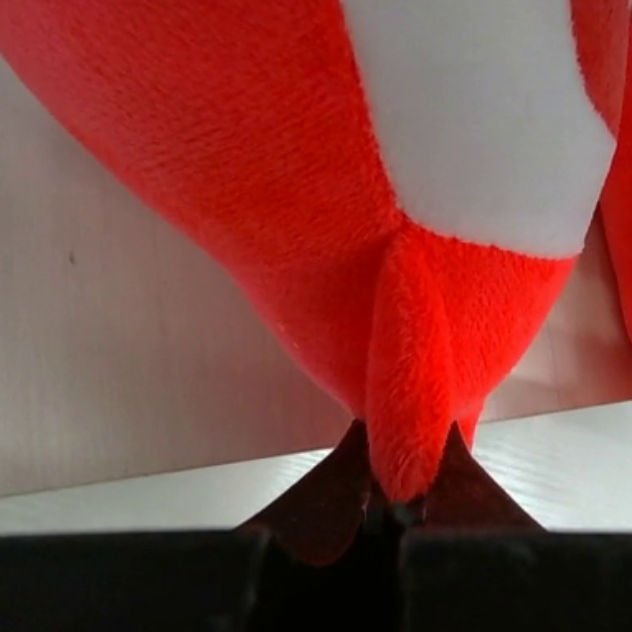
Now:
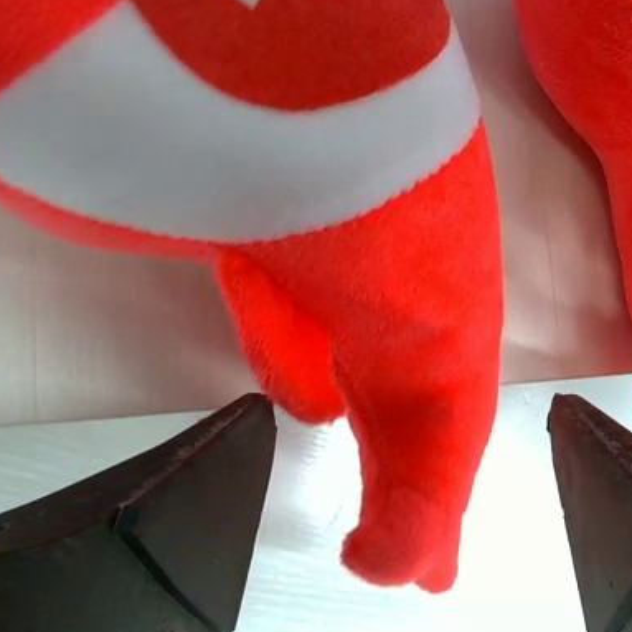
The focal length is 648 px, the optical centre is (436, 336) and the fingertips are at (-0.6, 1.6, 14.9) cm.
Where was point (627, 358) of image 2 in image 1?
[628, 385]
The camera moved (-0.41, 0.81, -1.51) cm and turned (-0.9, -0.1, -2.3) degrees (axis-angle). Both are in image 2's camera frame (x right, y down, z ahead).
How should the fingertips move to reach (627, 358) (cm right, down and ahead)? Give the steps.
Same point in image 1: (628, 385)
Lens distortion: small
With the camera's turn undone = (628, 385) rotated by (0.9, 0.1, 2.3) degrees = (627, 382)
Disparity in y = 382 - 358 = 24 px
Pixels from centre = 382 - 336 = 46 px
Depth = (focal length * move down - pixels from centre * move ahead) / disparity = (648 * 0.81 - 46 * (-1.51)) / 24 = (524.88 - (-69.46)) / 24 = 594.34 / 24 = 24.8 cm
Right of the camera = (x - centre x) * depth / focal length = (627 - 436) * 24.8 / 648 = 7.3 cm
Down from the camera = (y - centre y) * depth / focal length = (358 - 336) * 24.8 / 648 = 0.8 cm
Offset = (right, down, depth) - fingertips = (7.3, 0.8, 24.8) - (-0.6, 1.6, 14.9) = (7.9, -0.8, 9.9) cm
Would the fingertips close on that exact spot? no
